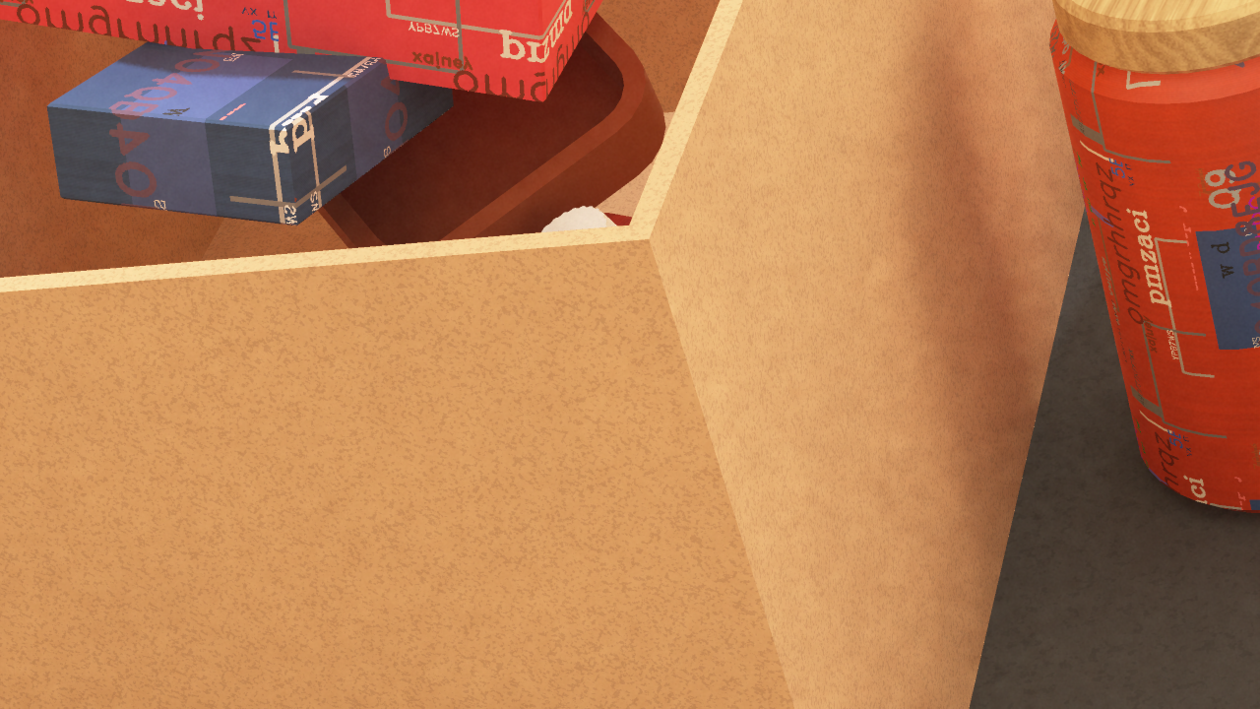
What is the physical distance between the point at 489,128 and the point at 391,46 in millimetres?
69

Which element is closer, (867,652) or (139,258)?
(867,652)

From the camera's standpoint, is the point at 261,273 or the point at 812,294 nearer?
the point at 261,273

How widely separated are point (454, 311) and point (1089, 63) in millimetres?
218

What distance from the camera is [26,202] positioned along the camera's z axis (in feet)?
3.348

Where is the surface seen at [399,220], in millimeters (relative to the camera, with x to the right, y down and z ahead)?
(-66, -38, 980)

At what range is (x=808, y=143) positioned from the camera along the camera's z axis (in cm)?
75.7

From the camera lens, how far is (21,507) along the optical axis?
2.423 feet

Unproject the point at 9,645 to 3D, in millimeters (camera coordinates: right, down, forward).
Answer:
(-138, 65, 766)

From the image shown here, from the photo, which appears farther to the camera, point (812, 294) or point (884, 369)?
point (884, 369)

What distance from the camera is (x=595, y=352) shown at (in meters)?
0.674

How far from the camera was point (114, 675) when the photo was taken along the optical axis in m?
0.764

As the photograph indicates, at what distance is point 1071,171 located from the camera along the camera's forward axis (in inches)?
39.70

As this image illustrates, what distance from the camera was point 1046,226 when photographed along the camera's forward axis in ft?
3.193

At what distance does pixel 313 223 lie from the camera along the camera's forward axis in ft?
3.694

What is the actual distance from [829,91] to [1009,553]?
0.579ft

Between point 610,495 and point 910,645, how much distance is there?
138 mm

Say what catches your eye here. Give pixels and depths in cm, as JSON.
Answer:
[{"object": "box", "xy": [232, 130], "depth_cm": 89.3}]
